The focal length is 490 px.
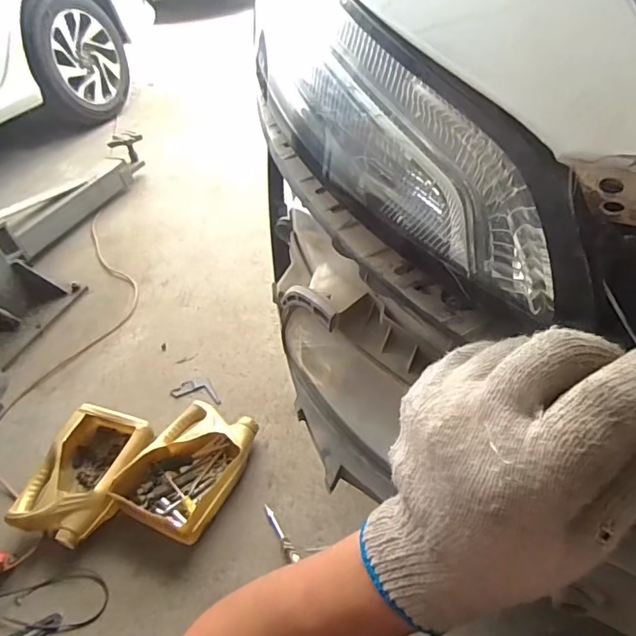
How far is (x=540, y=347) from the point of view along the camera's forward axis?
163 millimetres

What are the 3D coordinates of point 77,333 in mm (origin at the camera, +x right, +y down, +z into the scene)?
(-738, 49, 1539)

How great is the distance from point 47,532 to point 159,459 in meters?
0.266

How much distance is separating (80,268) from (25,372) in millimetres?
499

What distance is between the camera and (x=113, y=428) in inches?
50.22

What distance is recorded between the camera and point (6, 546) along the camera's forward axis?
1102mm

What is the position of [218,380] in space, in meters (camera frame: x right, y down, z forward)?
(-0.271, 0.173, 1.339)

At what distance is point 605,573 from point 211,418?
0.941 meters

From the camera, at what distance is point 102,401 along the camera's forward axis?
1332mm

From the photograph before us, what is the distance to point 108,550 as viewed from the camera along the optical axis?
1015 millimetres

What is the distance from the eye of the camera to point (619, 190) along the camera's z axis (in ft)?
0.606

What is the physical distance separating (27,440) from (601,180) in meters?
1.407

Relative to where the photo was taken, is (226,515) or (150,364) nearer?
(226,515)

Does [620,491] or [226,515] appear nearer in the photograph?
[620,491]

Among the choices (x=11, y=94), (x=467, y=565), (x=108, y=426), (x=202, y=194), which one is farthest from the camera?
(x=11, y=94)

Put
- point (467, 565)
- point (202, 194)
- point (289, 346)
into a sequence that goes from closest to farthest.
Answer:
point (467, 565), point (289, 346), point (202, 194)

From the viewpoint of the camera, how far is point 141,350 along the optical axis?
4.777 feet

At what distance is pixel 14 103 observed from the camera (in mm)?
2382

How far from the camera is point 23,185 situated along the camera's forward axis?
7.538 feet

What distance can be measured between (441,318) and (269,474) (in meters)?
0.963

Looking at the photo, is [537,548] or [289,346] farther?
[289,346]

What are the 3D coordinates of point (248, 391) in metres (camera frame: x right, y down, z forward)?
(-0.182, 0.197, 1.294)

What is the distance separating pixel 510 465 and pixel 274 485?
1.013 metres
